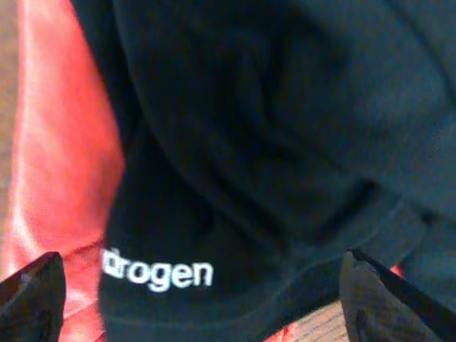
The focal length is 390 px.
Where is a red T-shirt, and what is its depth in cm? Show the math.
Position in the image: (56, 144)
Opposite edges: (13, 143), (118, 141)
Span in pixels = √((118 − 13)² + (143 − 141)²) = 105 px
Physical span ≈ 3.8 cm
Depth = focal length × physical span / span in pixels = 390 × 3.8 / 105 = 14.1 cm
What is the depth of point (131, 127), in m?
0.143
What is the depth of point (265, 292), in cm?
12.3
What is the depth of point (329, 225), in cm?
13.1
